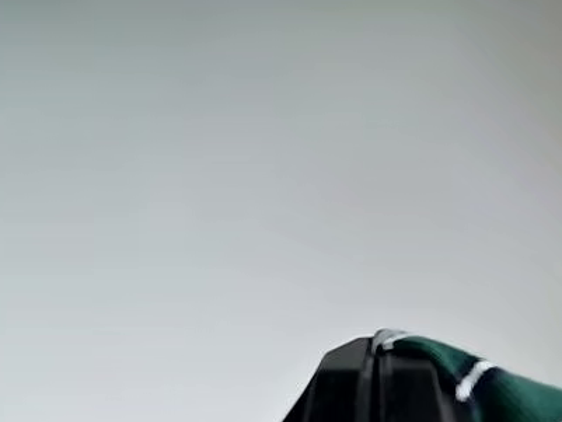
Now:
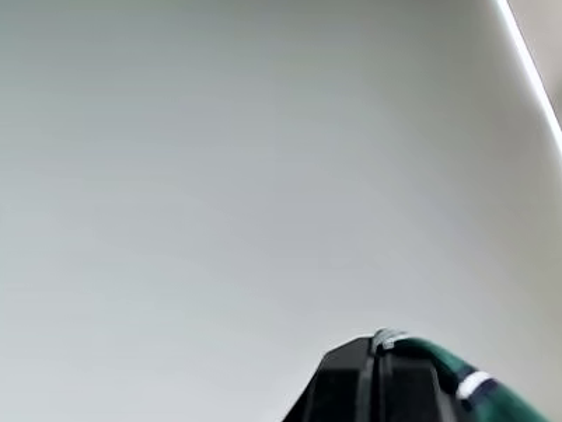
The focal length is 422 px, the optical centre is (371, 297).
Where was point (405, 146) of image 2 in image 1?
[502, 77]
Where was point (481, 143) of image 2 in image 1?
out of view
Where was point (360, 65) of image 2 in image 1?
out of view
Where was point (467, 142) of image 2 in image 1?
out of view
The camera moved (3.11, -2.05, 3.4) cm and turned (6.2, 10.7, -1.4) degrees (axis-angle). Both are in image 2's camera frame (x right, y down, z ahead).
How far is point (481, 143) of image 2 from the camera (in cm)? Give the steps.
Same point in image 1: out of view, so can't triangulate
Estimated depth ≈ 91.8 cm
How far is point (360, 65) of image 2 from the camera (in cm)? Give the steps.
Same point in image 1: out of view, so can't triangulate
Estimated depth ≈ 86.7 cm
